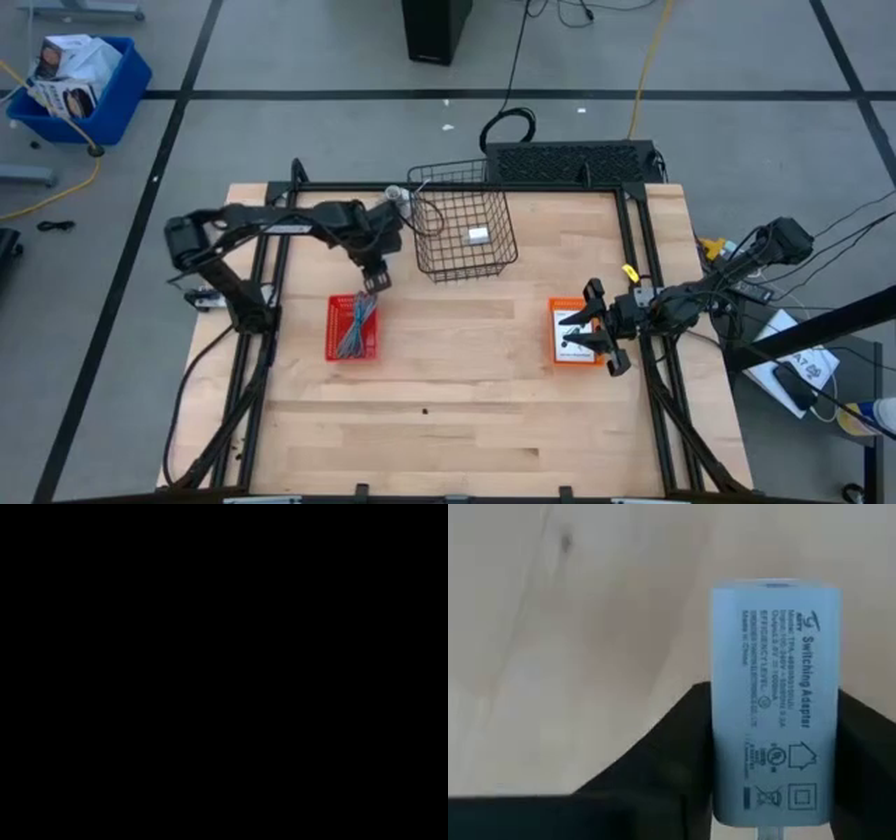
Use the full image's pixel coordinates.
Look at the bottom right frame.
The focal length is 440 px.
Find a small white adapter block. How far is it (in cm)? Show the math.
Location: (775, 703)
Edge pixels: (712, 719), (836, 719)
Span in the image = 836 - 712 = 124 px
True span ≈ 2.3 cm
Distance = focal length * true span / span in the image = 440 * 2.3 / 124 = 8.2 cm
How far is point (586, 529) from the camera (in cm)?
13.1
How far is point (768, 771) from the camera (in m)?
0.080
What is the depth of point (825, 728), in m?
0.079
